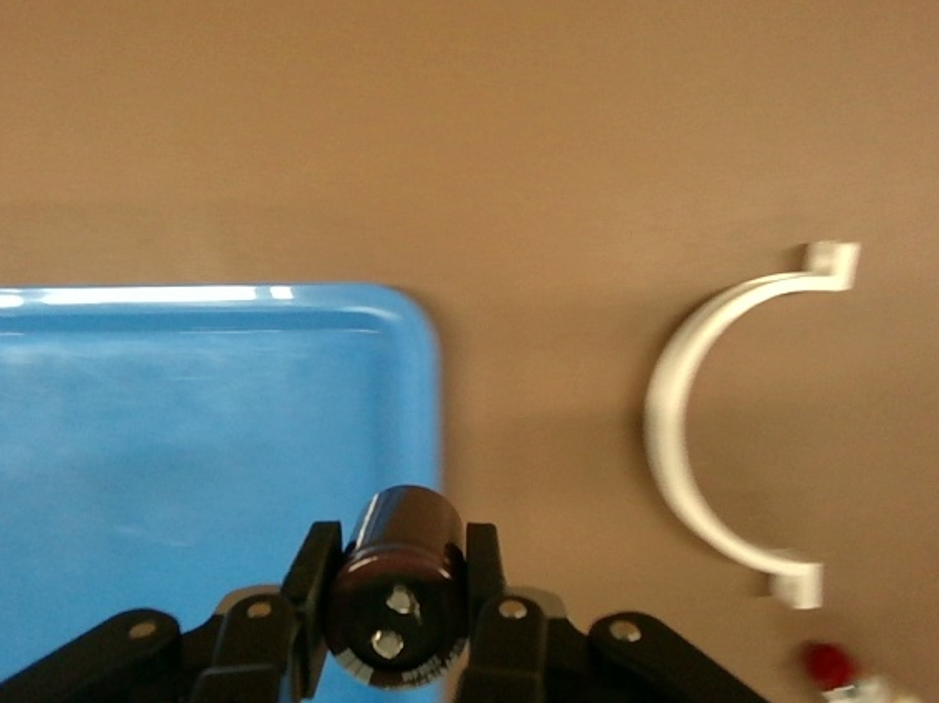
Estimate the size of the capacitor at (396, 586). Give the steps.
Physical size: about 4.8 cm
Opposite edges: (396, 488), (396, 688)
Size in pixels = 688 - 488 = 200 px
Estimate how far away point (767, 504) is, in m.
0.361
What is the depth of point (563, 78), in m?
0.341
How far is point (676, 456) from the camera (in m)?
0.333
